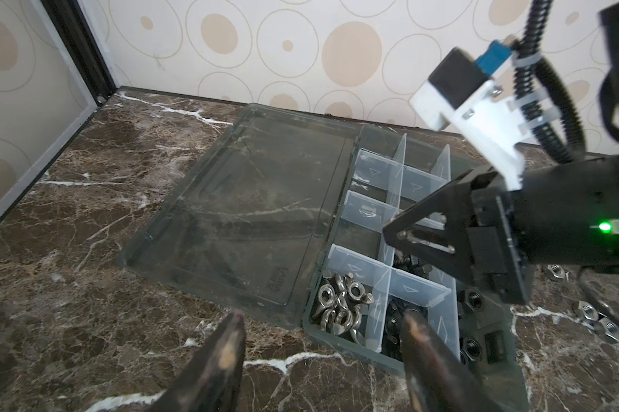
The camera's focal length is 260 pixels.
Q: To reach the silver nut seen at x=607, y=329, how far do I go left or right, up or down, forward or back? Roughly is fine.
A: Right by 350 mm, then down by 210 mm, then forward by 142 mm
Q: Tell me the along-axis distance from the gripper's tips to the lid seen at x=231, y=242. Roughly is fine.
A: Roughly 183 mm
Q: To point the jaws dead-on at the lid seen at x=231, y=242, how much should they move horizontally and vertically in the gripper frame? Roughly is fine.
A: Left by 109 mm, then down by 116 mm
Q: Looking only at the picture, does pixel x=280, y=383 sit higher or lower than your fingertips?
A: Lower
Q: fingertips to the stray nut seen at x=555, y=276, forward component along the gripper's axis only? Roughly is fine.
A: Roughly 191 mm
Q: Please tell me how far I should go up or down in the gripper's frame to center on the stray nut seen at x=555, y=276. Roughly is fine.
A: Down by 177 mm
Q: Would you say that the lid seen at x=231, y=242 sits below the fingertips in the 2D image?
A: No
